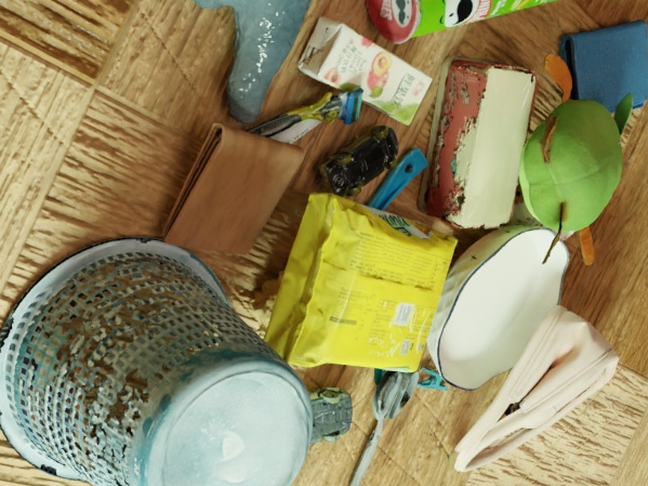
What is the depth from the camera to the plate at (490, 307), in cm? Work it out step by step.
Opposite edges: (546, 228), (441, 377)
True size across the view ~ 20.5 cm
Size in pixels = sqrt((546 - 441)**2 + (377 - 228)**2) = 182 px
Focal length ~ 990 px
Depth = focal length * true size / size in pixels = 990 * 20.5 / 182 = 111.5 cm
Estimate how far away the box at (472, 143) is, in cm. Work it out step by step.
Opposite edges: (492, 63), (461, 228)
True size across the view ~ 17.3 cm
Size in pixels = sqrt((492 - 461)**2 + (228 - 63)**2) = 168 px
Depth = focal length * true size / size in pixels = 990 * 17.3 / 168 = 101.9 cm
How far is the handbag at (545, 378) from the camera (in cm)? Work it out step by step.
Opposite edges: (571, 311), (459, 471)
True size across the view ~ 23.2 cm
Size in pixels = sqrt((571 - 459)**2 + (471 - 311)**2) = 195 px
Depth = focal length * true size / size in pixels = 990 * 23.2 / 195 = 117.8 cm
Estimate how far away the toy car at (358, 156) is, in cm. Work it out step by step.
Opposite edges: (324, 189), (396, 135)
True size across the view ~ 8.6 cm
Size in pixels = sqrt((396 - 324)**2 + (189 - 135)**2) = 90 px
Depth = focal length * true size / size in pixels = 990 * 8.6 / 90 = 94.6 cm
